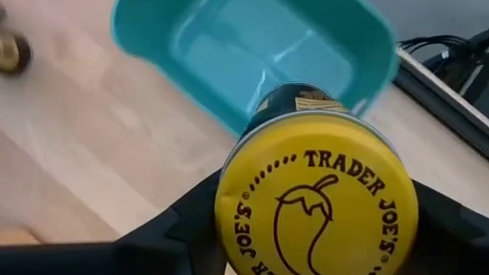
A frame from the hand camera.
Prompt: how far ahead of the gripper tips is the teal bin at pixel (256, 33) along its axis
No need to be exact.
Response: The teal bin at pixel (256, 33): 22 centimeters.

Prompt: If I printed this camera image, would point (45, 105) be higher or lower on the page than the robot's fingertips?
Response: In the camera image, point (45, 105) appears higher than the robot's fingertips.

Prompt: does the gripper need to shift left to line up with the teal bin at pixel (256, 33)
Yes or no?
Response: Yes

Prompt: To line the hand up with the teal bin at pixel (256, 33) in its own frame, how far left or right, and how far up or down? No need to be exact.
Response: Shift 3 centimeters to the left and 3 centimeters up.

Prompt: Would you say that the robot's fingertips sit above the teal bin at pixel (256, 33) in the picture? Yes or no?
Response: No.

